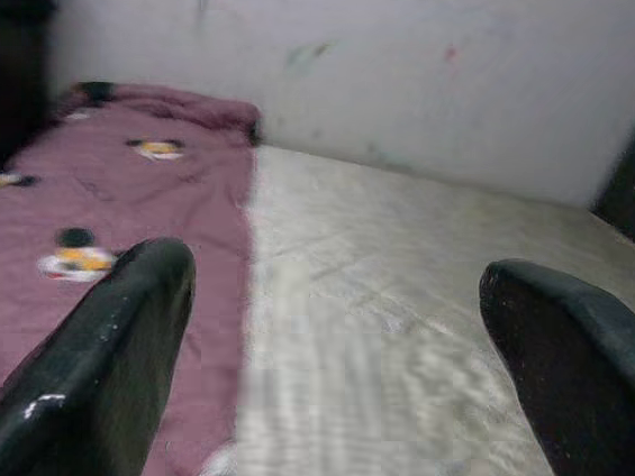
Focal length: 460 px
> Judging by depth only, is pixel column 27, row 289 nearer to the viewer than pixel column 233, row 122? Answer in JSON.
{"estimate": true}
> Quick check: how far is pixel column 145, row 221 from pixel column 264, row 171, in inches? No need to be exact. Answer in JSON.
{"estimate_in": 18}
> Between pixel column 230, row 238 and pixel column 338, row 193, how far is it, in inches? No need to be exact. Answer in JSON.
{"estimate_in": 18}
